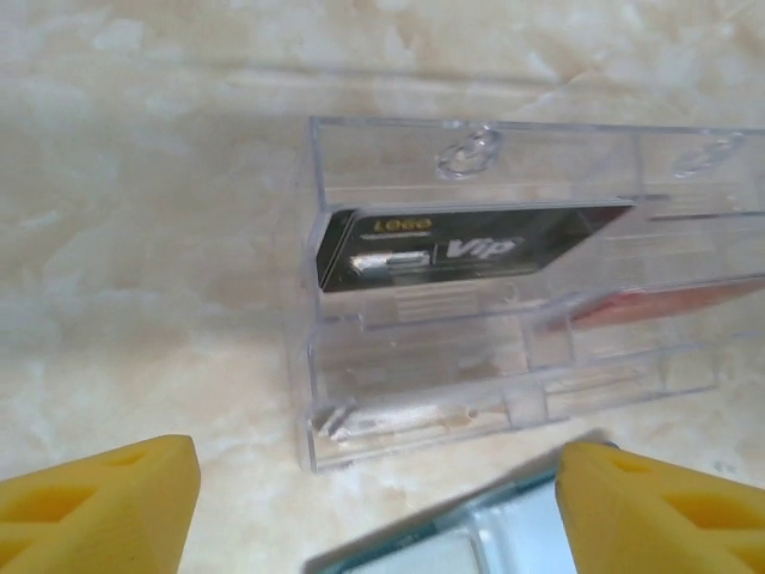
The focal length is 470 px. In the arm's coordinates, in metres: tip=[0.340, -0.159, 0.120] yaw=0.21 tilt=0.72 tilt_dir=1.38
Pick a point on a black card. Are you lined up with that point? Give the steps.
Black card: pixel (371, 250)
Where the gripper would land if lowered straight down: (292, 421)
Gap right in the image ≈ 0.006 m
Gap up in the image ≈ 0.051 m
Image right, in the arm's axes = (cos(yaw), sin(yaw)) = (cos(0.21), sin(0.21)) = (0.978, 0.208)
Image up, in the arm's axes = (-sin(yaw), cos(yaw)) = (-0.208, 0.978)
Move = gap right · image right + gap up · image up = 0.006 · (0.978, 0.208) + 0.051 · (-0.208, 0.978) = (-0.005, 0.051) m
Target = tip + move = (0.340, -0.159) + (-0.005, 0.051) = (0.335, -0.108) m
Distance to move = √((-0.005)² + 0.051²) = 0.051 m
Lined up (within 0.02 m)? 0.051 ≥ 0.02, so no
